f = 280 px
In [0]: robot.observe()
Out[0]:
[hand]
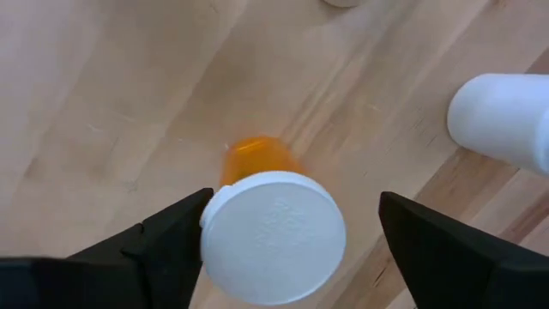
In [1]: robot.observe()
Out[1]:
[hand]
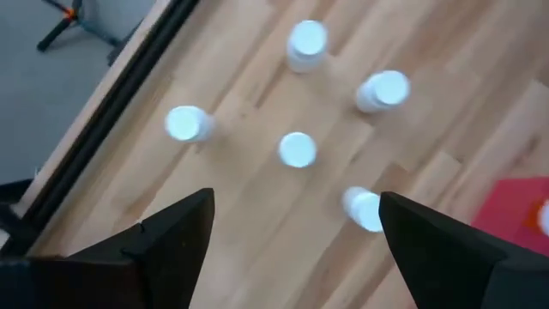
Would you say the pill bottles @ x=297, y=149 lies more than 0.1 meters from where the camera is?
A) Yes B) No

A

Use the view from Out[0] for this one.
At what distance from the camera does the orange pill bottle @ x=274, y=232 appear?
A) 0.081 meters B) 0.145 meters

A

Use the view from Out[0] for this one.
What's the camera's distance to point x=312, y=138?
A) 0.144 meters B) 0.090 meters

A

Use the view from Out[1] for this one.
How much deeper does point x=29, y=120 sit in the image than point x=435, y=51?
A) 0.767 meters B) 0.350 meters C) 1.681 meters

A

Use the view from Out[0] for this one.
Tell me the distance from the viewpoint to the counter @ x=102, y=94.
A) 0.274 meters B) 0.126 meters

B

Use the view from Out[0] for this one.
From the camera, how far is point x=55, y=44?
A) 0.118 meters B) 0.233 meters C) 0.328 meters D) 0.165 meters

A

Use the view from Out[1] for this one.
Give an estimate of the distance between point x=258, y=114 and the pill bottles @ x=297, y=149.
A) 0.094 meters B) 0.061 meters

A

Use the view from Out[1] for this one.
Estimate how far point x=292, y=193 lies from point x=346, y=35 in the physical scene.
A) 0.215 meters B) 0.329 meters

A

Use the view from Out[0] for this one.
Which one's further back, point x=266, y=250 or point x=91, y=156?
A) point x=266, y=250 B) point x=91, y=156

B

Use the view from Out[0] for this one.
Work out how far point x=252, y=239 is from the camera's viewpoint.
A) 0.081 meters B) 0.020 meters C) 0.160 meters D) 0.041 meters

A

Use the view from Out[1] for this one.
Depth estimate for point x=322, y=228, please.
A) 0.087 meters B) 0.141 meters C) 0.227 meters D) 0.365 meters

D

